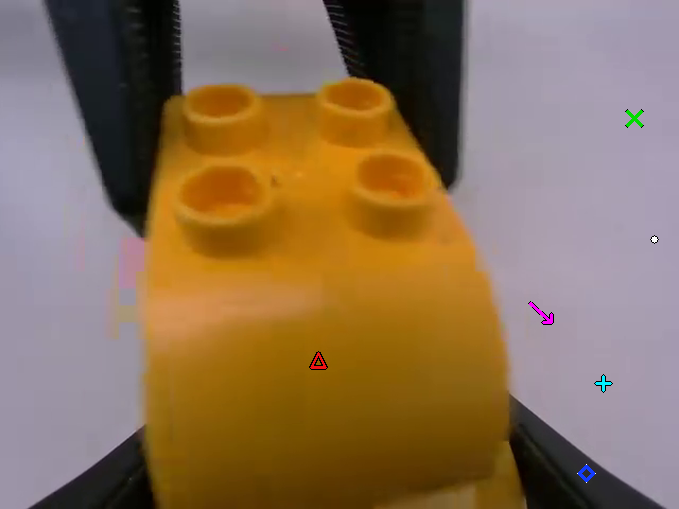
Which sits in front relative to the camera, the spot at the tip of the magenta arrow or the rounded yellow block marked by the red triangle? the rounded yellow block marked by the red triangle
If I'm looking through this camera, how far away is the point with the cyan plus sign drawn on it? 10.9 centimeters
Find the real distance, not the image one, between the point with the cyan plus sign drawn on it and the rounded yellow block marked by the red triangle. 10.4 centimeters
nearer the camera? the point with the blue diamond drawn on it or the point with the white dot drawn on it the point with the blue diamond drawn on it
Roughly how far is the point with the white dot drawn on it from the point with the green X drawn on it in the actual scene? 8.0 centimeters
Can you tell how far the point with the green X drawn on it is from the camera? 18.9 centimeters
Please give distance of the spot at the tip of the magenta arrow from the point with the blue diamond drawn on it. 7.5 centimeters
